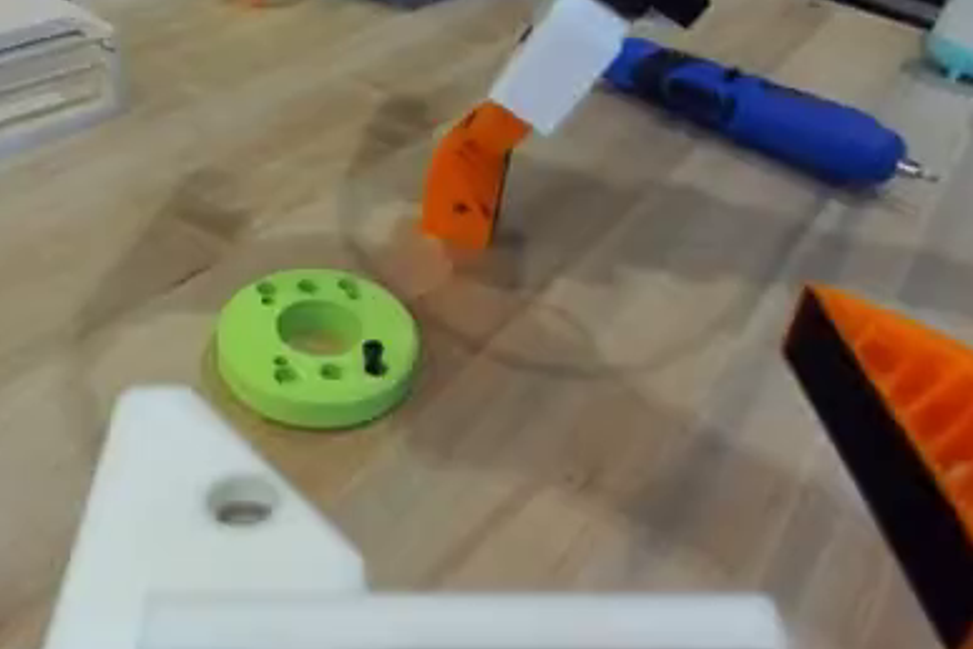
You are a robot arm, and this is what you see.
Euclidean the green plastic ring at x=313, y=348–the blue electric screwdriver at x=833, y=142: 37.1cm
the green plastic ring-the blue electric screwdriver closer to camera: The green plastic ring
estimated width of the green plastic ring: 8.6cm
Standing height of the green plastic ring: 2.2cm
